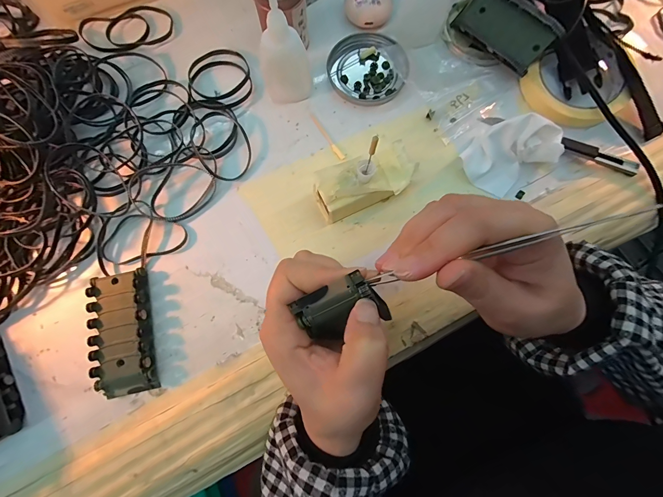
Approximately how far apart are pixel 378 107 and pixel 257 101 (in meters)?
0.119

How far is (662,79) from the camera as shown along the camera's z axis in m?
0.306

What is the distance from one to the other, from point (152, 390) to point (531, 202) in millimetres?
367

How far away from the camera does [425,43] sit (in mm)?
318

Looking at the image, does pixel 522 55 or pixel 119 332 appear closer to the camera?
pixel 119 332

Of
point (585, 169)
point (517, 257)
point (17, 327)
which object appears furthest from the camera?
point (585, 169)

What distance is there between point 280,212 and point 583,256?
0.766ft

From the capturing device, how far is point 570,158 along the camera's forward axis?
0.298 metres

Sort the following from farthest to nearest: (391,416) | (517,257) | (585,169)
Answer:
1. (585,169)
2. (391,416)
3. (517,257)

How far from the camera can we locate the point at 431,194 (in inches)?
11.41

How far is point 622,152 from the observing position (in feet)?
0.956

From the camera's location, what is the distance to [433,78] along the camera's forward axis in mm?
304

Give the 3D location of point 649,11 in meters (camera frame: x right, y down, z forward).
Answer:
(0.337, -0.252, 0.335)

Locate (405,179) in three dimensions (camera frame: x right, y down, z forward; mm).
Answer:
(60, -56, 255)

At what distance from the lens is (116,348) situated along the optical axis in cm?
25.1

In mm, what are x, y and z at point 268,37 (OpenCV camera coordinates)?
(-51, -170, 254)

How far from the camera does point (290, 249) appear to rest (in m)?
0.280

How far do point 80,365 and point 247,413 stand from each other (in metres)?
0.146

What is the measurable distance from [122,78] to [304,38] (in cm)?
18.7

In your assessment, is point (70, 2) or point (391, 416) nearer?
point (391, 416)

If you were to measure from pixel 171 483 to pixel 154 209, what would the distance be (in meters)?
0.221

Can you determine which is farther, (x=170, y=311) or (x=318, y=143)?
(x=318, y=143)

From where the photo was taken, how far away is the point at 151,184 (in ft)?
0.976
